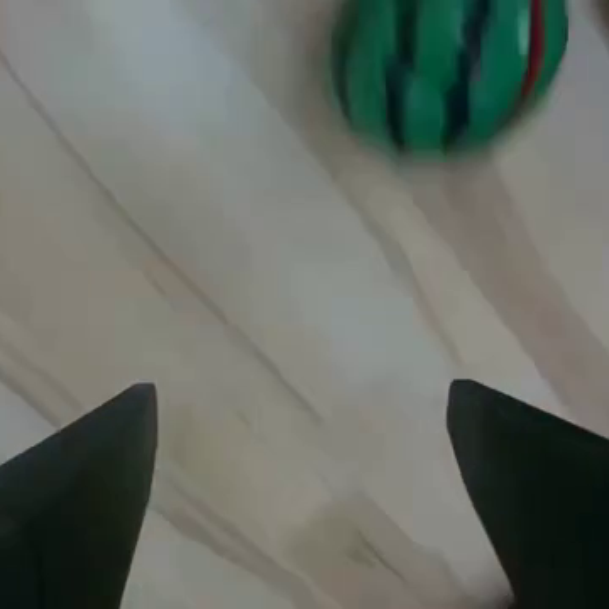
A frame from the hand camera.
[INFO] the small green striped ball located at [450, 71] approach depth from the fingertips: 6.0 centimetres
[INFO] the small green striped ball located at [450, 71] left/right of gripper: Right
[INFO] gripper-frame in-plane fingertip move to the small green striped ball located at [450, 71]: Right: 4.1 centimetres, up: 6.3 centimetres
